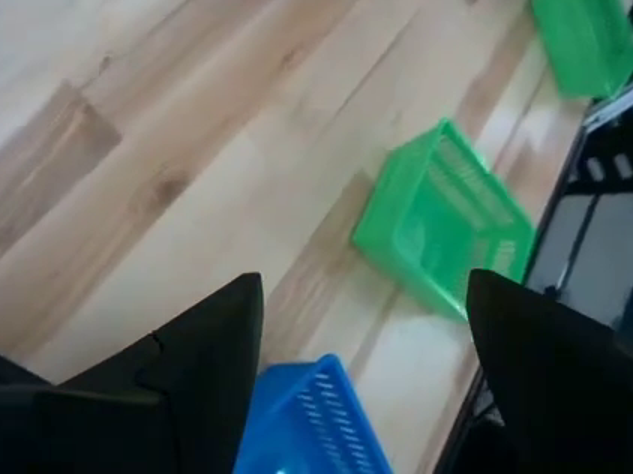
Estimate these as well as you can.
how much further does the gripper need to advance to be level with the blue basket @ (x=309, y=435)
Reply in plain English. 153 millimetres forward.
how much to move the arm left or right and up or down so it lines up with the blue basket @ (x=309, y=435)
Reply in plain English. Move 17 millimetres left and 194 millimetres down.
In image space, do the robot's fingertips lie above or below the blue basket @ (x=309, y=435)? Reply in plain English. In the image, the robot's fingertips are above the blue basket @ (x=309, y=435).
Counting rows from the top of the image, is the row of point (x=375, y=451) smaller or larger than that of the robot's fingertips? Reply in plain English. The row number is larger for point (x=375, y=451).
